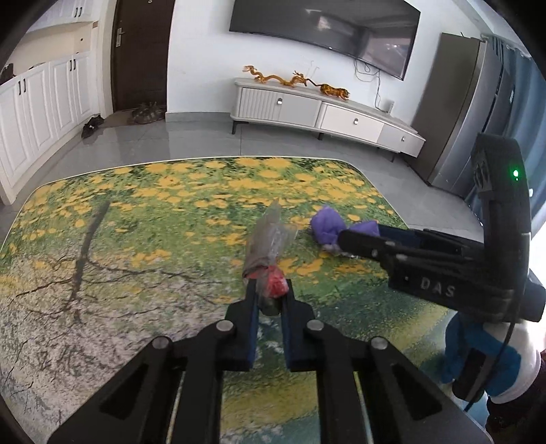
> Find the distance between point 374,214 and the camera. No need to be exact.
Point 374,214 sits about 25 cm away.
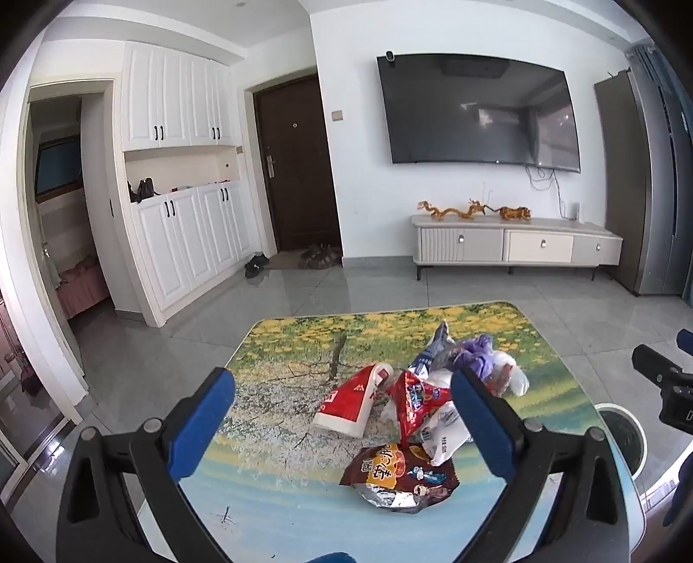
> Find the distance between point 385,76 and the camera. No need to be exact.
Point 385,76 sits about 144 cm away.
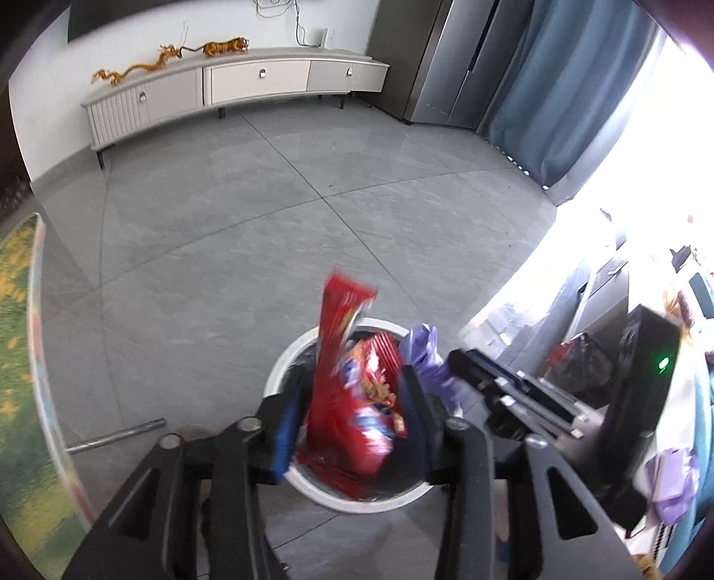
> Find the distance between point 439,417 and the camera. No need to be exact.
Point 439,417 sits about 8 cm away.
